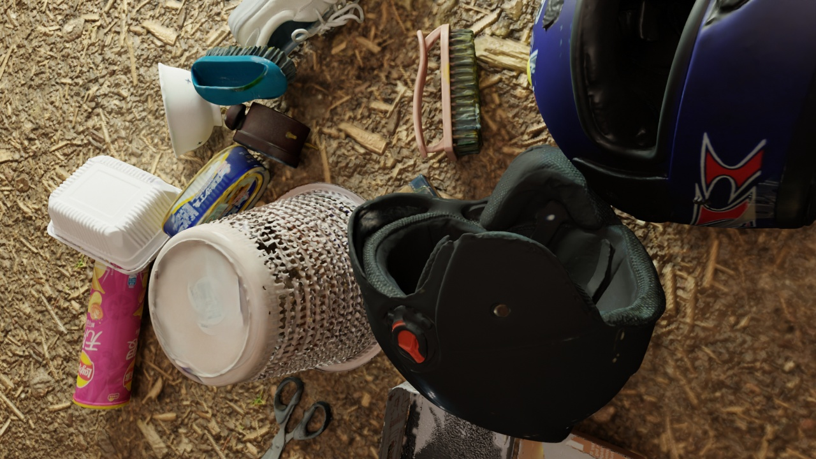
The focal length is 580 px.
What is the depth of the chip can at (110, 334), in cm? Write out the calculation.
Opposite edges: (119, 271), (99, 409)
Physical size across the view ≈ 18.9 cm
Apparent size = sqrt((119 - 99)^2 + (409 - 271)^2) = 139 px
Distance = focal length * physical size / apparent size = 580 * 18.9 / 139 = 78.9 cm
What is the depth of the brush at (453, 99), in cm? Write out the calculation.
Opposite edges: (446, 24), (451, 157)
Physical size across the view ≈ 14.4 cm
Apparent size = sqrt((451 - 446)^2 + (157 - 24)^2) = 133 px
Distance = focal length * physical size / apparent size = 580 * 14.4 / 133 = 62.8 cm
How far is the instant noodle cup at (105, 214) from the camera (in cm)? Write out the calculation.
Opposite edges: (57, 186), (168, 239)
Physical size across the view ≈ 15.9 cm
Apparent size = sqrt((168 - 57)^2 + (239 - 186)^2) = 123 px
Distance = focal length * physical size / apparent size = 580 * 15.9 / 123 = 75.0 cm
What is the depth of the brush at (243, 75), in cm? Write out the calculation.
Opposite edges: (191, 79), (295, 70)
Physical size across the view ≈ 12.0 cm
Apparent size = sqrt((295 - 191)^2 + (79 - 70)^2) = 104 px
Distance = focal length * physical size / apparent size = 580 * 12.0 / 104 = 66.9 cm
